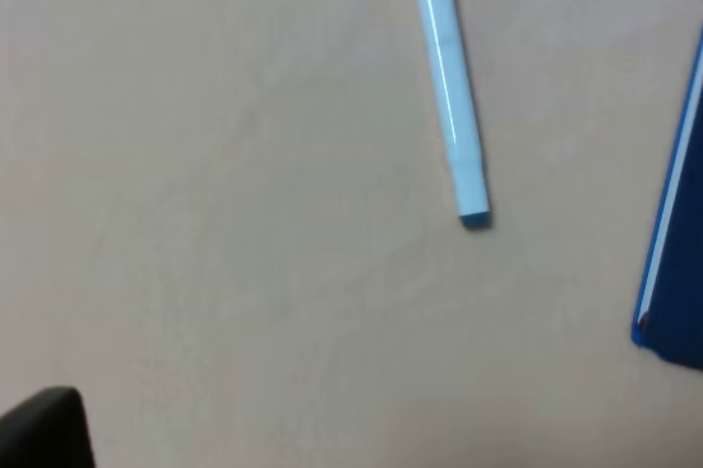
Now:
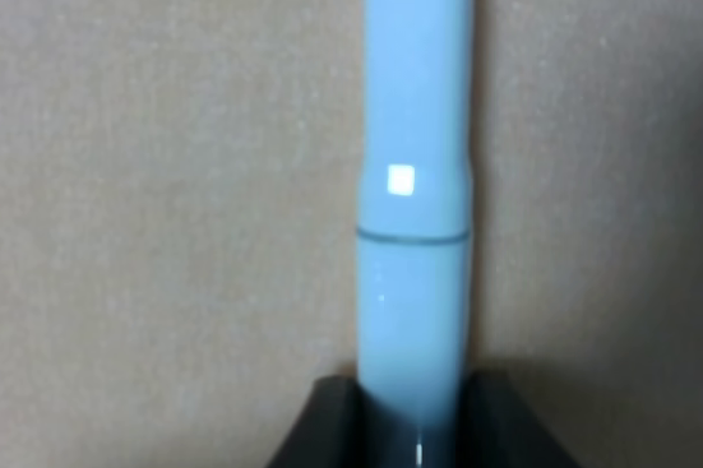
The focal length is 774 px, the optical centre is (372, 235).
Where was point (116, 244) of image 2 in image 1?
[244, 19]
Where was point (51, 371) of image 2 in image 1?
[220, 73]
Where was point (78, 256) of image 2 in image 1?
[231, 25]
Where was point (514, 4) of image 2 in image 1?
out of view
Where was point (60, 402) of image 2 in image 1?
[223, 87]
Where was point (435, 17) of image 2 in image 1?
out of view
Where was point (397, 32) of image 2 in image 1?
out of view
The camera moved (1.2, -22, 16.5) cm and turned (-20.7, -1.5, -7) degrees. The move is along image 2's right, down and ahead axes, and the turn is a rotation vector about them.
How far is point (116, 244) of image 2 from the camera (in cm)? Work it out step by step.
In image 1: (244, 19)
Lens distortion: small
Without the rotation = (244, 19) rotated by (20.7, 1.5, 7) degrees = (294, -348)
Parallax in y = -348 - 244 = -592 px
Pixels from centre = -348 - 235 = -583 px
Depth = (focal length * move down - pixels from centre * move ahead) / parallax = (774 * (-22) - (-583) * 16.5) / (-592) = (-17028 - (-9619.5)) / (-592) = -7408.5 / (-592) = 12.5 cm
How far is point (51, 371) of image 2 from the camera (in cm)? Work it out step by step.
In image 1: (220, 73)
Lens distortion: small
Without the rotation = (220, 73) rotated by (20.7, 1.5, 7) degrees = (261, -277)
Parallax in y = -277 - 371 = -648 px
Pixels from centre = -277 - 235 = -512 px
Depth = (focal length * move down - pixels from centre * move ahead) / parallax = (774 * (-22) - (-512) * 16.5) / (-648) = (-17028 - (-8448)) / (-648) = -8580 / (-648) = 13.2 cm
